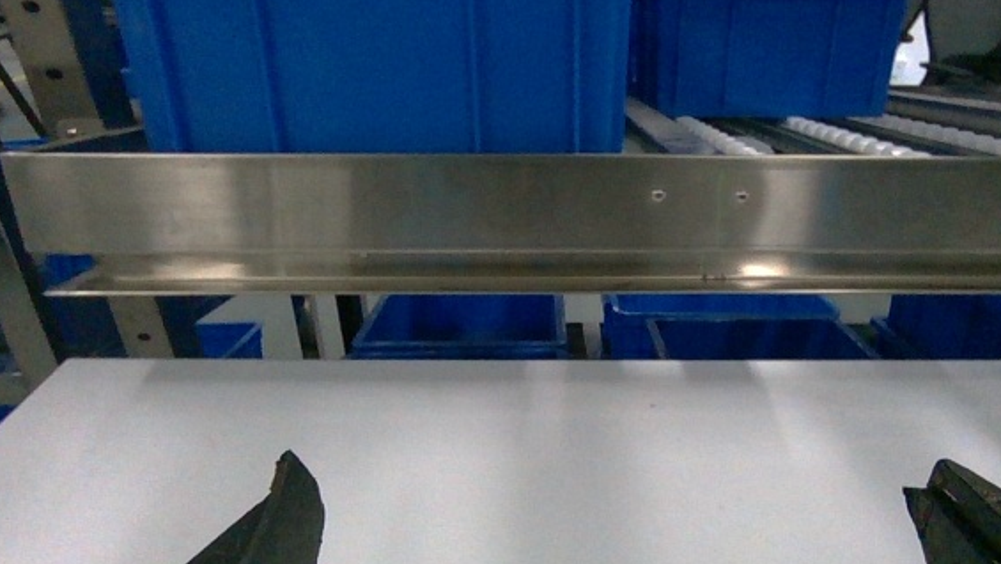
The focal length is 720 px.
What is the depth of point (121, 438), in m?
0.504
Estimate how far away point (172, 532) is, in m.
0.428
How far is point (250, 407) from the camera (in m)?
0.539
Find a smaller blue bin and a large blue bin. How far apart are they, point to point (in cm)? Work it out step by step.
Smaller blue bin: pixel (408, 327), depth: about 155.0 cm
Large blue bin: pixel (450, 25), depth: about 45.4 cm
Offset across the image: about 32.3 cm
Depth offset = 155.0 - 45.4 = 109.6 cm
Total distance = sqrt(offset across the image^2 + depth offset^2) = sqrt(32.3^2 + 109.6^2) = 114.3 cm
